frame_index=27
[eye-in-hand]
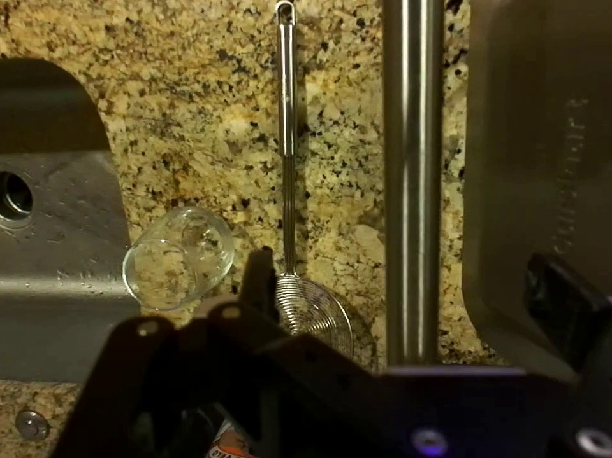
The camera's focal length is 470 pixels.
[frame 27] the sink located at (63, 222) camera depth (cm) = 82.8
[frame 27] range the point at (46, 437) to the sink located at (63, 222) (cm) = 35.1
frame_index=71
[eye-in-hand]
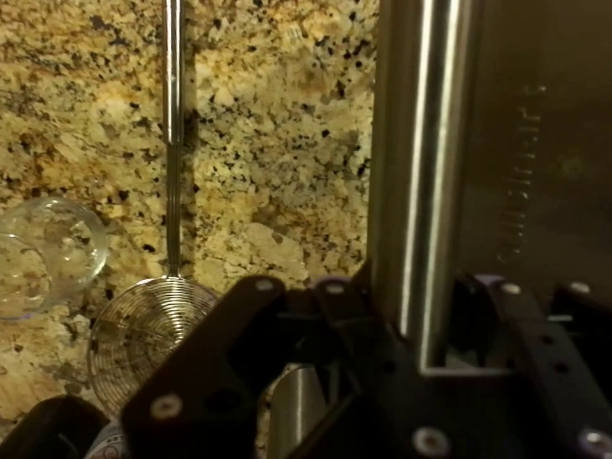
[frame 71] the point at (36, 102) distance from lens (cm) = 40.9
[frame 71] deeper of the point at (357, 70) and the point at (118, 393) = point at (118, 393)
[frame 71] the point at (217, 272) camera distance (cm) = 45.0
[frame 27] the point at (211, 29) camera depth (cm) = 44.3
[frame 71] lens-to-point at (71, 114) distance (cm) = 41.1
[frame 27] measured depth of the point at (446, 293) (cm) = 47.9
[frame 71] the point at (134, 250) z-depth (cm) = 44.6
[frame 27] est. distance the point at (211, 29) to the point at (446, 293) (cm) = 34.8
